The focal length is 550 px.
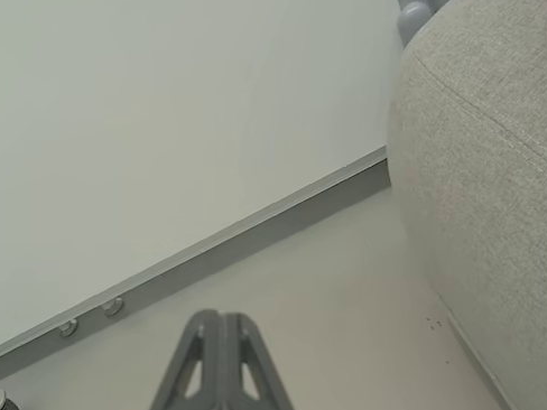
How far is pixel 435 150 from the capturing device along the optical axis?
37.8 cm

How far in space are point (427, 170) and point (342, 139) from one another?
0.391 meters

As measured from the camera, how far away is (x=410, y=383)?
0.582 meters

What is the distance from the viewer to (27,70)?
2.148ft

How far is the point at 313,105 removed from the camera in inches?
29.44

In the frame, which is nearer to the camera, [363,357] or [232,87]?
[363,357]

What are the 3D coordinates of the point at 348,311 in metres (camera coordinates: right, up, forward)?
(0.096, -0.135, 0.696)

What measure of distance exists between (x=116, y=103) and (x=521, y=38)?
483 millimetres

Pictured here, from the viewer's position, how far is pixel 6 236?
0.746 metres

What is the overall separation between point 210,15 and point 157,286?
0.441 meters

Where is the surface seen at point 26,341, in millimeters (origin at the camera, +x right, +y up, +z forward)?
(-408, -218, 843)

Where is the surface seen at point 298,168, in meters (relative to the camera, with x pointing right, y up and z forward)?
(0.034, 0.048, 0.786)

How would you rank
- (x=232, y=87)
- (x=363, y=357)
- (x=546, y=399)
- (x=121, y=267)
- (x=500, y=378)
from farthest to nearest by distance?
(x=121, y=267)
(x=232, y=87)
(x=363, y=357)
(x=500, y=378)
(x=546, y=399)

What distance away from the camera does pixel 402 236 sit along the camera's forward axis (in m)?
0.761

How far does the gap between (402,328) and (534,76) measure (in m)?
0.385

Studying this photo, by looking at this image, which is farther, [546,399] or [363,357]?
[363,357]

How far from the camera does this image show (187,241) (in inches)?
31.78

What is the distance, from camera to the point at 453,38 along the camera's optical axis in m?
0.401

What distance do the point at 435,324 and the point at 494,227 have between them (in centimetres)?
34.3

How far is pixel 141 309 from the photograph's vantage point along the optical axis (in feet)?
2.906

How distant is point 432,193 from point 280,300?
1.345 ft

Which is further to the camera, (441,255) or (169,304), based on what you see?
(169,304)

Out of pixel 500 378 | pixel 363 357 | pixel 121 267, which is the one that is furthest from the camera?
pixel 121 267
